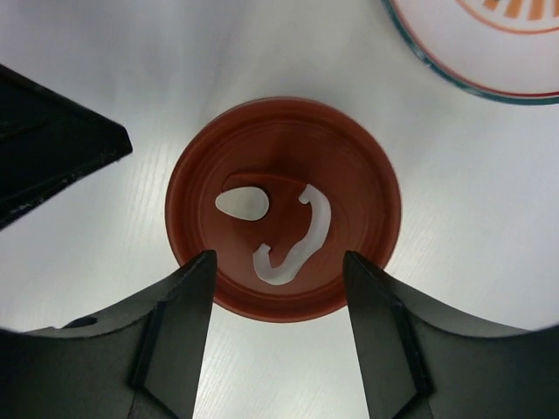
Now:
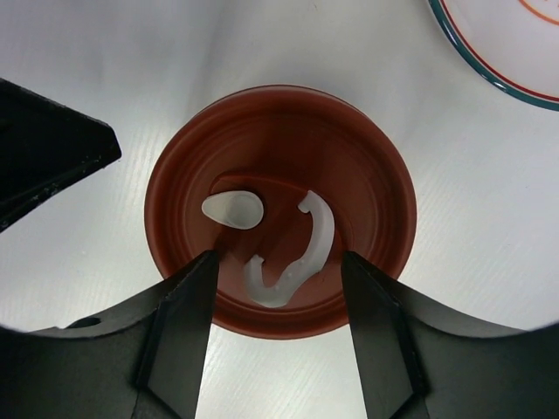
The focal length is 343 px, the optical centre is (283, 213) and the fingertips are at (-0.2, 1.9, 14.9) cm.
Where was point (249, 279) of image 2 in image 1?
[257, 263]
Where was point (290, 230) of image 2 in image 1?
[292, 219]
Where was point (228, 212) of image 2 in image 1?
[238, 206]
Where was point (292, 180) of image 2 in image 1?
[293, 176]
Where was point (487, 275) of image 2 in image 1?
[469, 262]
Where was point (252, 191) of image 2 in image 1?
[259, 187]
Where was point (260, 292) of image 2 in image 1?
[268, 272]
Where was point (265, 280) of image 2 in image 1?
[272, 262]
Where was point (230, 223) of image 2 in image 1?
[240, 216]
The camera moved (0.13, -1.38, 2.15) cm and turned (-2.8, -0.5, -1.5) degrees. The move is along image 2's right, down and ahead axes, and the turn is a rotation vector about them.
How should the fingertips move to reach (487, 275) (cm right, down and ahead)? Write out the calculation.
Match in image 1: (469, 262)
Lens distortion: small
With the camera's turn undone = (469, 262) rotated by (2.8, 0.5, 1.5) degrees = (471, 250)
Disparity in y = 250 - 275 = -25 px
Pixels from centre = 250 - 213 = 37 px
Depth = (focal length × move down - pixels from centre × move ahead) / disparity = (343 × (-1.38) - 37 × 2.15) / (-25) = (-473.34 - 79.55) / (-25) = -552.89 / (-25) = 22.1 cm
Right of the camera ≈ 13.4 cm
Down from the camera ≈ 4.1 cm
From the fingertips = (right, down, depth) - fingertips = (13.4, 4.1, 22.1) - (-0.2, 1.9, 14.9) = (13.6, 2.2, 7.2) cm
Is that point where the fingertips would close? no
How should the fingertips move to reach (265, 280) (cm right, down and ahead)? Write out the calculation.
Match in image 1: (272, 262)
Lens distortion: small
With the camera's turn undone = (272, 262) rotated by (2.8, 0.5, 1.5) degrees = (274, 245)
Disparity in y = 245 - 280 = -35 px
Pixels from centre = 245 - 213 = 32 px
Depth = (focal length × move down - pixels from centre × move ahead) / disparity = (343 × (-1.38) - 32 × 2.15) / (-35) = (-473.34 - 68.8) / (-35) = -542.14 / (-35) = 15.5 cm
Right of the camera = (x - centre x) × depth / focal length = (265 - 283) × 15.5 / 343 = -0.8 cm
Down from the camera = (y - centre y) × depth / focal length = (280 - 213) × 15.5 / 343 = 3.0 cm
From the fingertips = (right, down, depth) - fingertips = (-0.8, 3.0, 15.5) - (-0.2, 1.9, 14.9) = (-0.6, 1.1, 0.6) cm
Is that point where the fingertips would close? maybe
